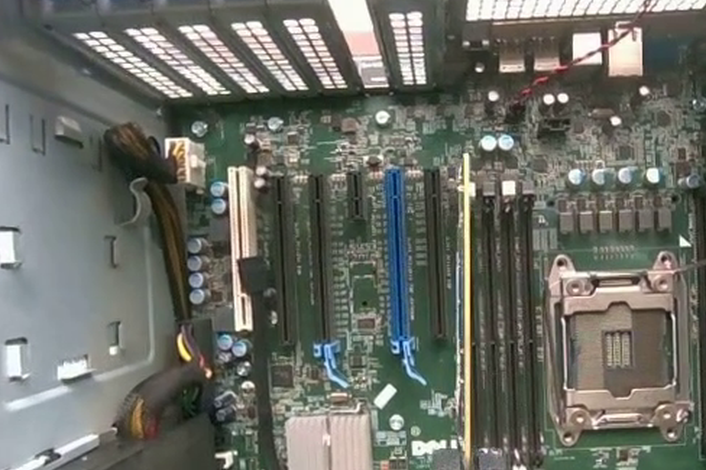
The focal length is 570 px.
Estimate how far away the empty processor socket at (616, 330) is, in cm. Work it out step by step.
Real size ≈ 8.4 cm
Opposite edges: (614, 271), (620, 429)
Size in pixels = √((620 - 614)² + (429 - 271)²) = 158 px
Distance = focal length × real size / size in pixels = 570 × 8.4 / 158 = 30.3 cm
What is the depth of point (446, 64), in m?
0.298
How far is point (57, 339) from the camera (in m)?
0.214
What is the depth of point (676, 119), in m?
0.305
